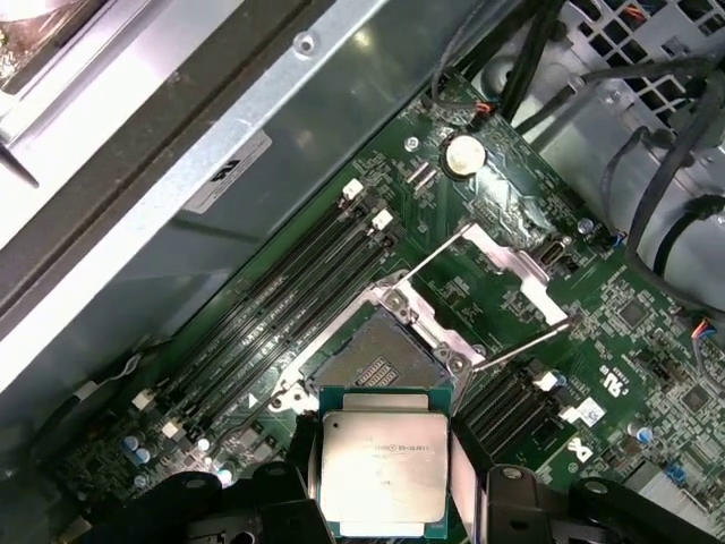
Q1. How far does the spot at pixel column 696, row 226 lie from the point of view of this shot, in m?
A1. roughly 0.249m

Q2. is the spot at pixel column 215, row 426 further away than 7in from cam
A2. yes

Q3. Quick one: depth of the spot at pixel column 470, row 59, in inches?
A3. roughly 9.7in

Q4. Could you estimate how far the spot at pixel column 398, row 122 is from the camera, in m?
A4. roughly 0.234m

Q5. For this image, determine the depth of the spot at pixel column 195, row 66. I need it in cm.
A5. roughly 8.3cm

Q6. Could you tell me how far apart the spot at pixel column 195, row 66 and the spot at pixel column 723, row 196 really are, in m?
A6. roughly 0.277m

